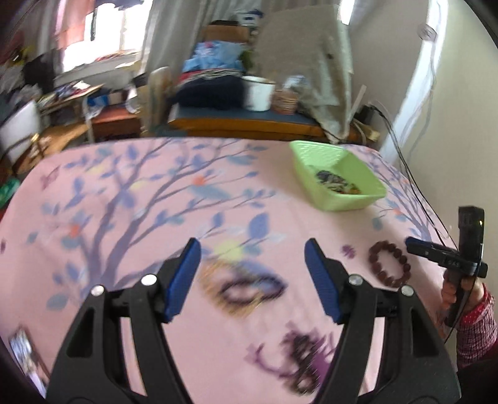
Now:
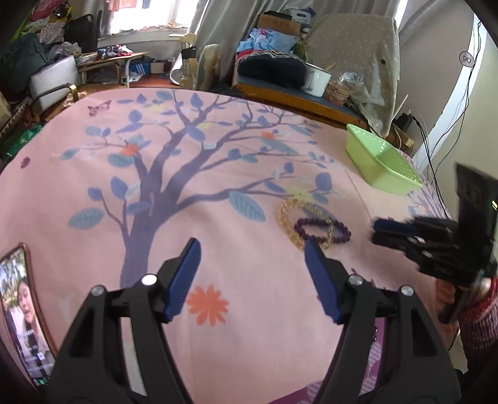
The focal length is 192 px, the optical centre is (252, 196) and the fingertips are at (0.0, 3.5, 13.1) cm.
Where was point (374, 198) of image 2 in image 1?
[325, 227]
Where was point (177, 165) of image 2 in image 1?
[112, 243]
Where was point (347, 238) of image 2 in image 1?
[281, 292]
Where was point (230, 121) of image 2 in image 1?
[163, 171]
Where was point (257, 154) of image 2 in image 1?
[184, 212]
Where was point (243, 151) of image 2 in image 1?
[171, 211]
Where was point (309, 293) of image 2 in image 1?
[236, 353]
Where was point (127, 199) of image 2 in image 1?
[80, 283]
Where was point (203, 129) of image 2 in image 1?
[134, 191]
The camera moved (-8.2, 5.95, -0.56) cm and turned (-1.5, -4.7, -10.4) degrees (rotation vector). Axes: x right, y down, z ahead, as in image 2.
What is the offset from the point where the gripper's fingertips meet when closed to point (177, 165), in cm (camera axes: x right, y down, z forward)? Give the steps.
Match in image 1: (112, 243)
Lens distortion: too large to triangulate
Depth ≈ 21.4 cm
Right of the camera ≈ -8.8 cm
Down from the camera ≈ -3.7 cm
Offset = (right, down, depth) − fingertips = (-8.8, -3.7, 21.4) − (0.0, 3.5, 13.1) = (-8.8, -7.2, 8.3) cm
Between the fingers? no
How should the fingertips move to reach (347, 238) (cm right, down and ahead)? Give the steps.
Match in image 1: (281, 292)
Lens distortion: too large to triangulate
Depth ≈ 20.4 cm
Right of the camera ≈ 11.4 cm
Down from the camera ≈ 5.1 cm
Offset = (right, down, depth) − fingertips = (11.4, 5.1, 20.4) − (0.0, 3.5, 13.1) = (11.4, 1.6, 7.3) cm
Between the fingers? no
